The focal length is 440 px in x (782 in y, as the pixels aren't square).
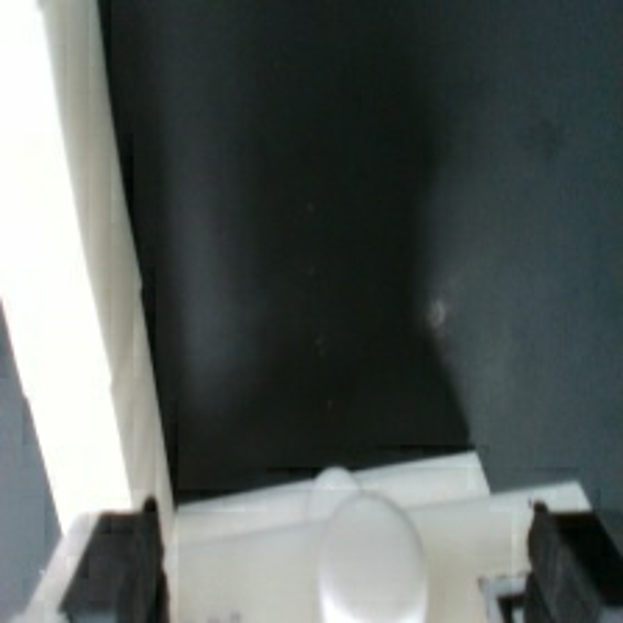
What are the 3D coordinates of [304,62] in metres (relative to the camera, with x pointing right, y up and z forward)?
(-0.003, 0.039, 0.124)

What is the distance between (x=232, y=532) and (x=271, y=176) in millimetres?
72

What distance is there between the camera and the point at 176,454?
0.157 meters

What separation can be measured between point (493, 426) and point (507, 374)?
0.045 ft

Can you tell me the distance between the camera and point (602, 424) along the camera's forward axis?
0.171 metres

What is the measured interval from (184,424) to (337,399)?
0.177 ft

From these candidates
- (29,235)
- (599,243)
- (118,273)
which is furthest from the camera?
(599,243)

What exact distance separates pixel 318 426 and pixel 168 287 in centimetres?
5.9

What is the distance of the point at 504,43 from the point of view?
12.7 cm

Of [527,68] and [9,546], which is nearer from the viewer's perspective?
[527,68]

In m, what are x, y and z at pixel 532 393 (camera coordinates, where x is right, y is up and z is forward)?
(0.080, -0.018, 0.163)

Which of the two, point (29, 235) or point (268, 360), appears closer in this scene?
point (29, 235)

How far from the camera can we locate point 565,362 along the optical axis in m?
0.161

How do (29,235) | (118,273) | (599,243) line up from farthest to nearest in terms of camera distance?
(599,243)
(118,273)
(29,235)

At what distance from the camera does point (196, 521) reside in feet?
0.521

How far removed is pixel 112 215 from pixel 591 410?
0.171 m

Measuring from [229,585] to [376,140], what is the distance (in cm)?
9.3

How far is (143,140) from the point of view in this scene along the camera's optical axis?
126 mm

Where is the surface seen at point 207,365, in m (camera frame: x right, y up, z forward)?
(-0.037, -0.011, 0.148)

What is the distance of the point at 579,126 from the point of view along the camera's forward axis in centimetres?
13.6

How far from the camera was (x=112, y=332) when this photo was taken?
11.5cm

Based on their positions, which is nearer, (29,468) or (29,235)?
(29,235)

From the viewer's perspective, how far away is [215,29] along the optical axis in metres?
0.119
